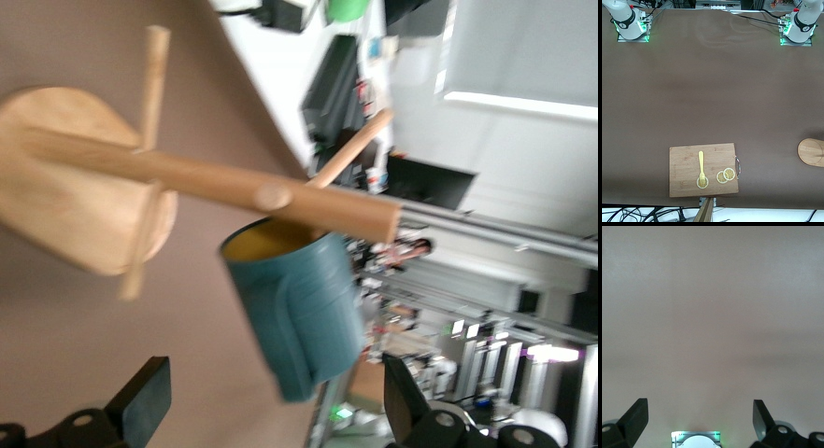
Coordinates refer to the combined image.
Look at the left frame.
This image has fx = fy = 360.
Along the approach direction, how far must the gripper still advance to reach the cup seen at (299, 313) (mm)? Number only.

45

